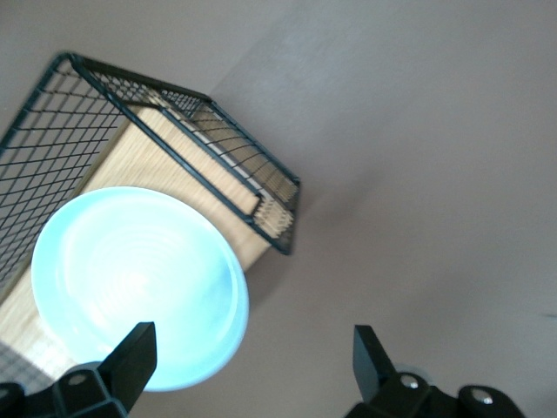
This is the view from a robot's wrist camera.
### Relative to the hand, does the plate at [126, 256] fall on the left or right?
left

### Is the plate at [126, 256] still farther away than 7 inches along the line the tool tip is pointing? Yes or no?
no

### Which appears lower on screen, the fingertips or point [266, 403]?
point [266, 403]

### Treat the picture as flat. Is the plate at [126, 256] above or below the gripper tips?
above

